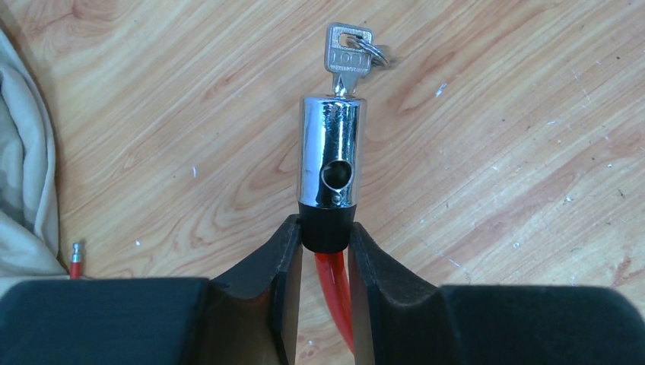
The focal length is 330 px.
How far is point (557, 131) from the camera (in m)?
0.19
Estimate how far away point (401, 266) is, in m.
0.09
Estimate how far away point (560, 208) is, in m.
0.19
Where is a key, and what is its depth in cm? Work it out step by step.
Pixel: (347, 61)
Endpoints: (347, 96), (349, 25)
Span in pixels = √((349 − 347)² + (96 − 25)²) = 71 px
Actual span ≈ 2.5 cm
Depth = focal length × actual span / span in pixels = 330 × 2.5 / 71 = 11.6 cm
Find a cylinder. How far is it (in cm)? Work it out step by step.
Pixel: (332, 115)
Endpoints: (327, 253), (334, 96)
Span in pixels = √((334 − 327)² + (253 − 96)²) = 157 px
Actual span ≈ 6.0 cm
Depth = focal length × actual span / span in pixels = 330 × 6.0 / 157 = 12.6 cm
